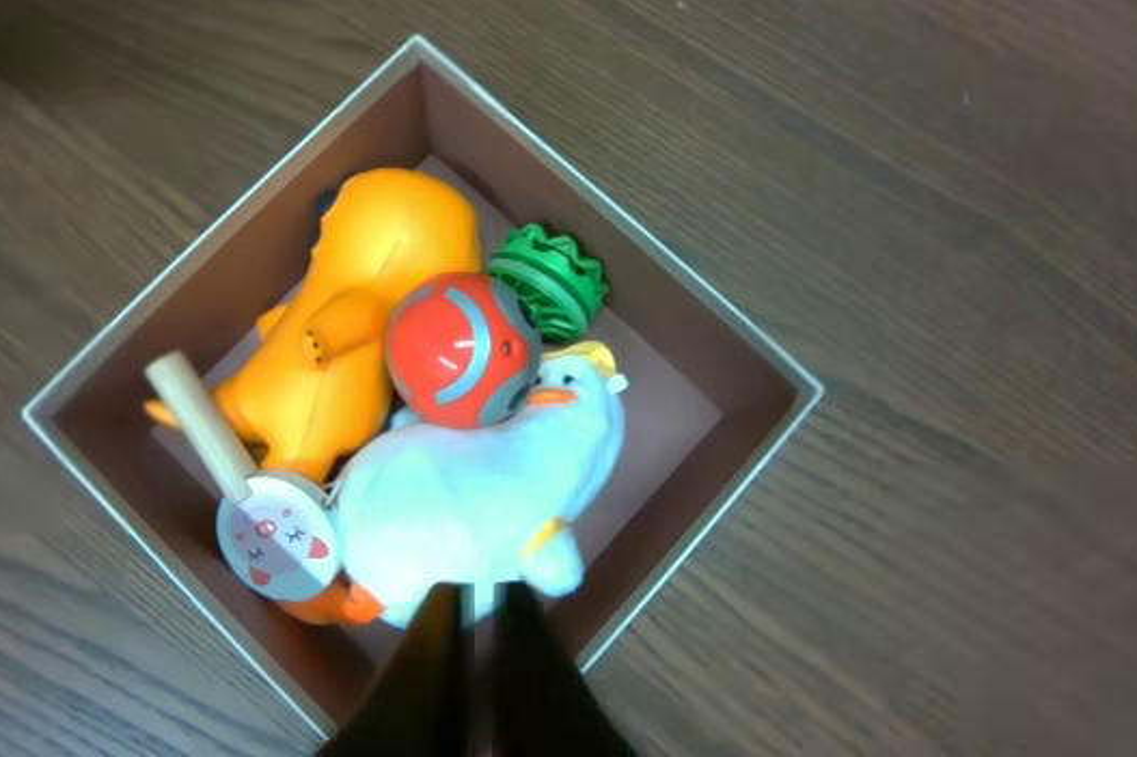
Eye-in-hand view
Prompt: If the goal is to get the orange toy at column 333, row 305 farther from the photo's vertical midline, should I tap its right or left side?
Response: right

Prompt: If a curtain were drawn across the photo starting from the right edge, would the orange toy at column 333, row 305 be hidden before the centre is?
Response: no

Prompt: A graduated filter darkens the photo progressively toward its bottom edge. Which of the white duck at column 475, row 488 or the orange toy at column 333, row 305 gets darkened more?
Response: the white duck

